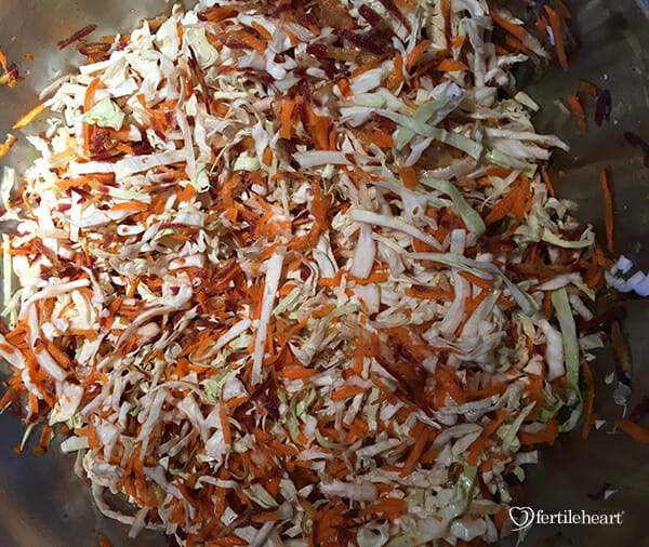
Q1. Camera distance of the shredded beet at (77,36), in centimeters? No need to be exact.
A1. 35 centimeters

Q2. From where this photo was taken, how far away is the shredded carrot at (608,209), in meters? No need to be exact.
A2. 0.29 meters

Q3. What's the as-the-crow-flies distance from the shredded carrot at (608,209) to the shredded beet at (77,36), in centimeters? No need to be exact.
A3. 26 centimeters

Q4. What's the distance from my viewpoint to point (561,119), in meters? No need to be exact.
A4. 0.31 meters

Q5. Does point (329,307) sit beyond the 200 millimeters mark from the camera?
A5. yes

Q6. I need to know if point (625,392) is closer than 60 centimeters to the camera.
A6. yes

